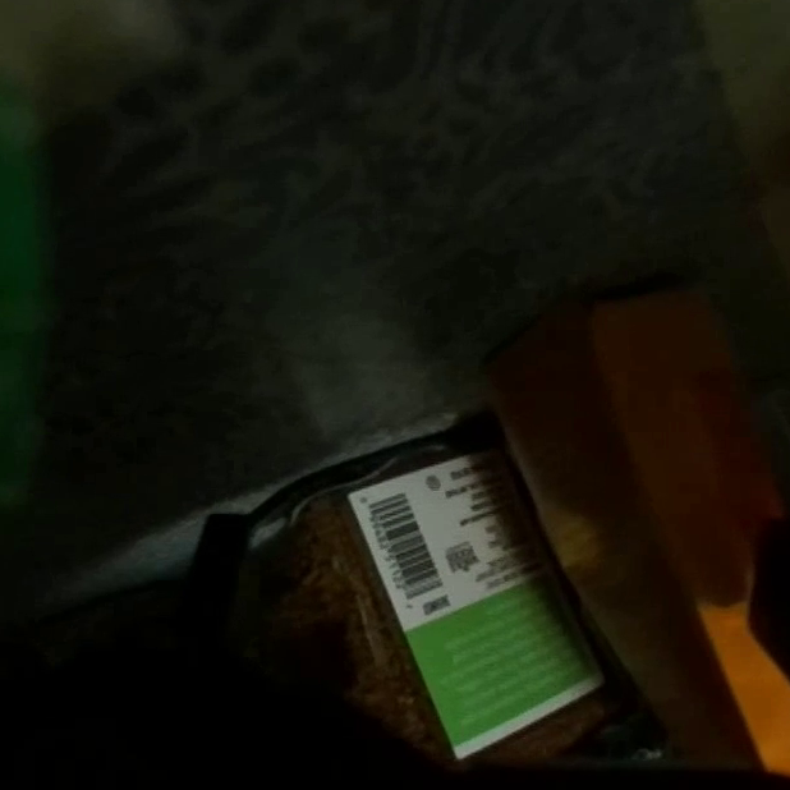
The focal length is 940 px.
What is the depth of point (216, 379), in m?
0.139
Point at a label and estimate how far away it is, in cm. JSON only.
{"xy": [462, 564], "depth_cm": 24.0}
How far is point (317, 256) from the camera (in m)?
0.110
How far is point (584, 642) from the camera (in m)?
0.243
